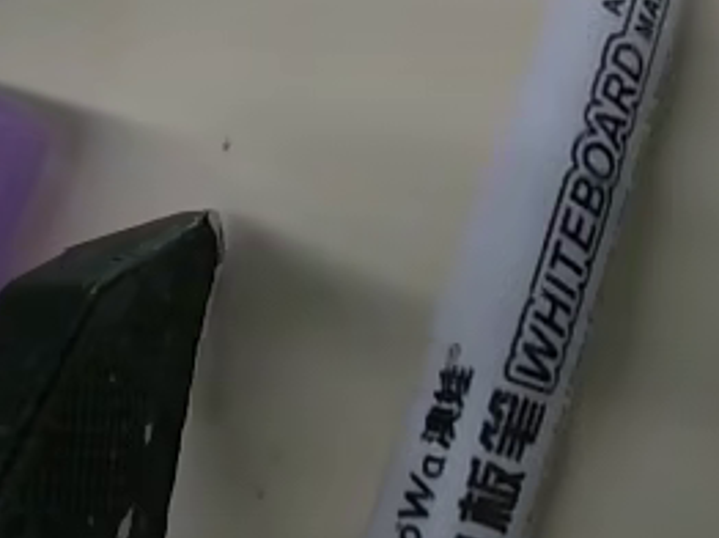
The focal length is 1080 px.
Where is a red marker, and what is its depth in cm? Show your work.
Position in the image: (539, 281)
Edges: (462, 248), (597, 293)
Apparent span = √((597 − 462)² + (293 − 248)²) = 142 px
Physical span ≈ 1.3 cm
Distance = focal length × physical span ÷ apparent span = 1080 × 1.3 ÷ 142 = 9.9 cm
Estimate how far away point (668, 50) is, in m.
0.11
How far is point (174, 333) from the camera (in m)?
0.09
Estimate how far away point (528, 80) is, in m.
0.10
